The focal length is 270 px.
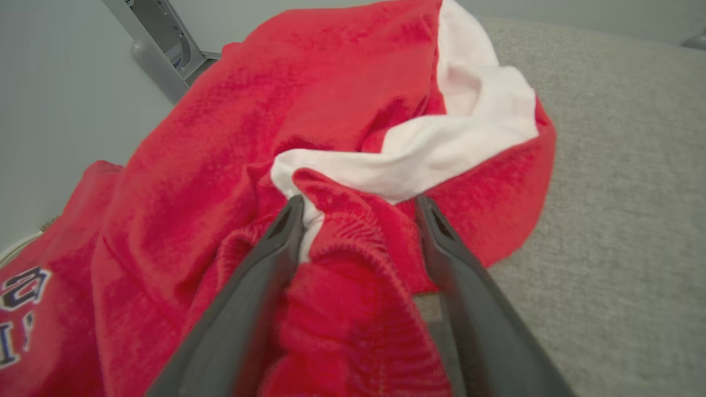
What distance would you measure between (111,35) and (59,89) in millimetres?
106

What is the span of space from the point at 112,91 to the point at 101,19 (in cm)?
10.3

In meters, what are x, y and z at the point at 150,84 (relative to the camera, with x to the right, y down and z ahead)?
(-0.351, -0.182, 0.451)

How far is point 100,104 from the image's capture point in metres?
0.40

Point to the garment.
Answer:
(220, 137)

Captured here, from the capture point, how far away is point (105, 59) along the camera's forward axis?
38.1 cm

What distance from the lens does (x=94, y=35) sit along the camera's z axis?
14.17 inches

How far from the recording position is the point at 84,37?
35.0 centimetres

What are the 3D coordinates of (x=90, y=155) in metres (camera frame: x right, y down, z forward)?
(-0.421, -0.054, 0.411)

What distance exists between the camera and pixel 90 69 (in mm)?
369

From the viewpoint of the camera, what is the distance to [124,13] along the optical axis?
0.38 meters

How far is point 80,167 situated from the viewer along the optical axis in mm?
405

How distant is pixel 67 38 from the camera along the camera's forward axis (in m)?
0.33
